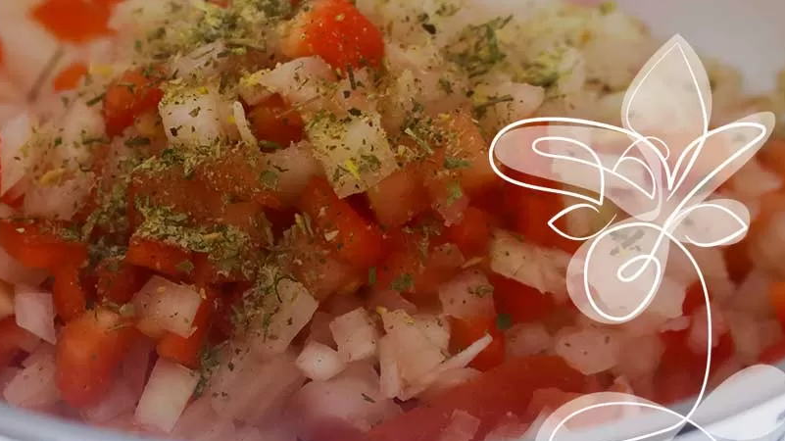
- pixel [71, 24] vs the white onion piece at pixel [343, 403] closest: The white onion piece at pixel [343, 403]
- dist the diced tomato at pixel [482, 401] to the white onion piece at pixel [343, 403]: 2.1 centimeters
- Distance (the diced onion at pixel [527, 263], pixel [312, 378]): 4.0 centimeters
